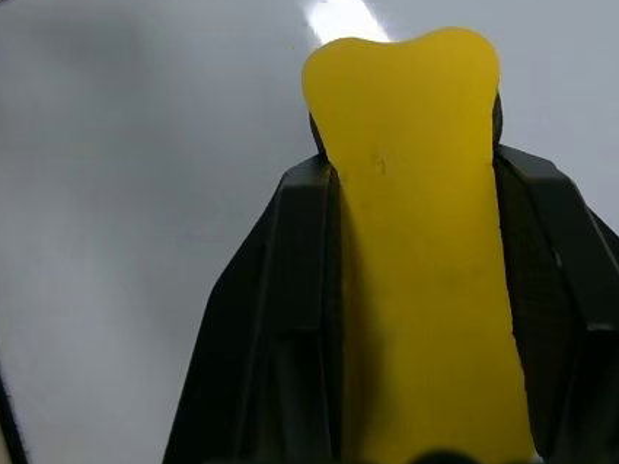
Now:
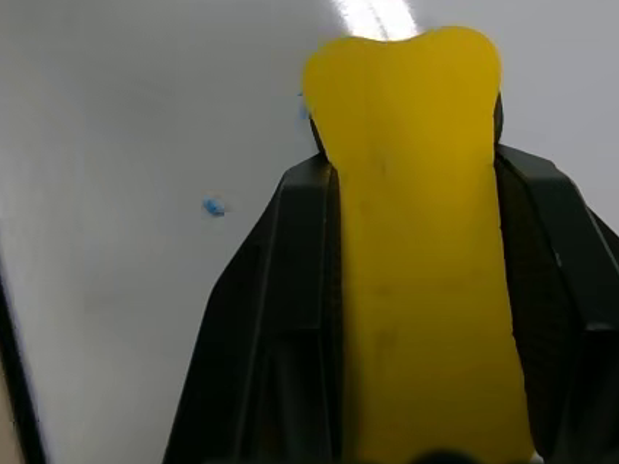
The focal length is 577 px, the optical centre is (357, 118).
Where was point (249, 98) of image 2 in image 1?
hidden
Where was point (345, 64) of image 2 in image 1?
moved
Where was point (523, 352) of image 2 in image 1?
on the gripper
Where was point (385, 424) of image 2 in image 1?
moved
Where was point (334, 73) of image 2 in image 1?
moved
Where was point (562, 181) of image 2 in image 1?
on the gripper
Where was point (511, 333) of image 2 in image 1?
on the gripper
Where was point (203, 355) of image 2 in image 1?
on the gripper
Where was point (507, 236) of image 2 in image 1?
on the gripper
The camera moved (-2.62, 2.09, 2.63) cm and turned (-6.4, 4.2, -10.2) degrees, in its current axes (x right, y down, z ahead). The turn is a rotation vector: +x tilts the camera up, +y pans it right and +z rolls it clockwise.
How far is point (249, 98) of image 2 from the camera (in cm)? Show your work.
Match in image 1: hidden, so can't triangulate
Depth ≈ 12.5 cm
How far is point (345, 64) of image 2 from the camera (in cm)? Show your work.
Match in image 1: it moved, so can't triangulate
Depth ≈ 9.4 cm
